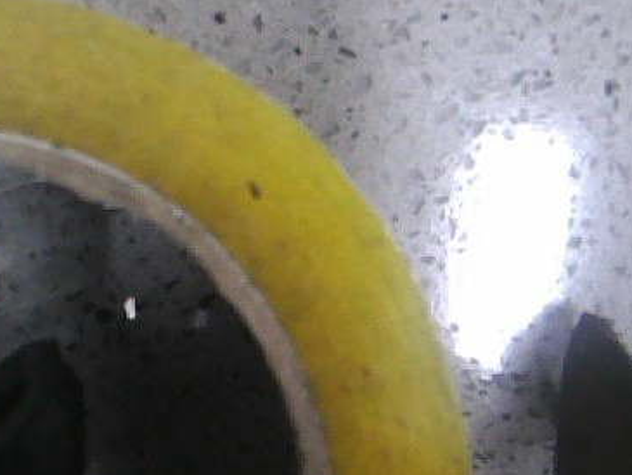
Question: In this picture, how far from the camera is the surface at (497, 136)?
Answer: Its depth is about 13.5 centimetres.

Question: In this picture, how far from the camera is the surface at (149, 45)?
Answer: Its depth is about 9.0 centimetres.

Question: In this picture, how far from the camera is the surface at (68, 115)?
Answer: Its depth is about 9.0 centimetres.

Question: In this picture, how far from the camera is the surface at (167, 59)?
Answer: Its depth is about 9.0 centimetres.

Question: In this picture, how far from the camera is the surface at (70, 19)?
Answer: Its depth is about 9.1 centimetres.

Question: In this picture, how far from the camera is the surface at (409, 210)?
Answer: Its depth is about 13.6 centimetres.

